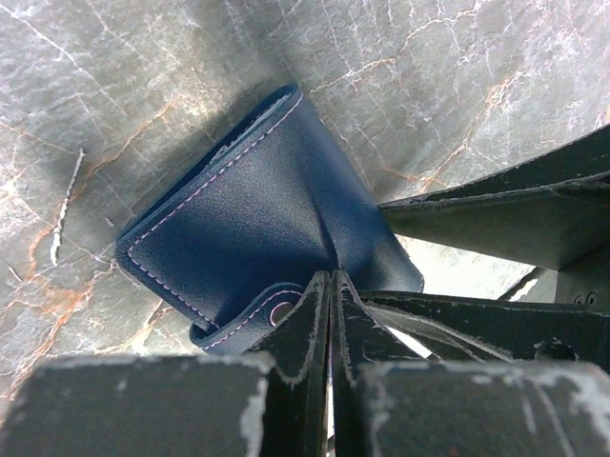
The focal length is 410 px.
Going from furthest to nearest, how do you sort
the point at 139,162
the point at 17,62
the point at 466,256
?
1. the point at 466,256
2. the point at 139,162
3. the point at 17,62

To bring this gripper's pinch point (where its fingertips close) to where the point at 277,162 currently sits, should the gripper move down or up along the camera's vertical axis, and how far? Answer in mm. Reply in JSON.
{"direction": "up", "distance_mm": 39}

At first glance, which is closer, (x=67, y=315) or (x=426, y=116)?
(x=67, y=315)

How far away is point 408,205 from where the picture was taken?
151mm

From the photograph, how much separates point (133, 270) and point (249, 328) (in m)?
0.040

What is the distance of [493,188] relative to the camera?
12.8 cm

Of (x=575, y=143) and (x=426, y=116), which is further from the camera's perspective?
(x=426, y=116)

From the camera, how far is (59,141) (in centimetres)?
11.5

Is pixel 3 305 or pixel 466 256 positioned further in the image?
pixel 466 256

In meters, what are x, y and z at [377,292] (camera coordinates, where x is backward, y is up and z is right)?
(-0.146, -0.023, 0.026)

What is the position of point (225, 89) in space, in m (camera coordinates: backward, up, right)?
(-0.130, 0.044, -0.025)

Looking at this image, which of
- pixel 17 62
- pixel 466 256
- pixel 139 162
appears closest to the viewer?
pixel 17 62

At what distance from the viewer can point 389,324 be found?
154 millimetres

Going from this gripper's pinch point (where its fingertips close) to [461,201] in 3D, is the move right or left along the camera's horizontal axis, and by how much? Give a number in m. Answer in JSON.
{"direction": "right", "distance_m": 0.044}

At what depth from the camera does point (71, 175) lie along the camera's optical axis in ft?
0.391

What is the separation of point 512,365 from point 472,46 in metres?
0.173

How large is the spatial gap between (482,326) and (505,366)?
3.41 inches

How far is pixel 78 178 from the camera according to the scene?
120mm

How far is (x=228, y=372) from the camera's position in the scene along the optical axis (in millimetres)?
34

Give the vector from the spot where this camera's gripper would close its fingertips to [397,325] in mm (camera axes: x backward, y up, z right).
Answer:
(-1, -17, 25)

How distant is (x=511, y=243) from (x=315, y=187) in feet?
0.250

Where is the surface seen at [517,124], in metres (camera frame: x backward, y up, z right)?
(-0.199, 0.053, 0.107)

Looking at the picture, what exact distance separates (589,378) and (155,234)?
0.107m

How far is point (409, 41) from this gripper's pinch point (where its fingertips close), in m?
0.096

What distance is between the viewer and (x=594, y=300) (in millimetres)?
127

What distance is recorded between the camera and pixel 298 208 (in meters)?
0.135

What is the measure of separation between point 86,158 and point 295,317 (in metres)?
0.074
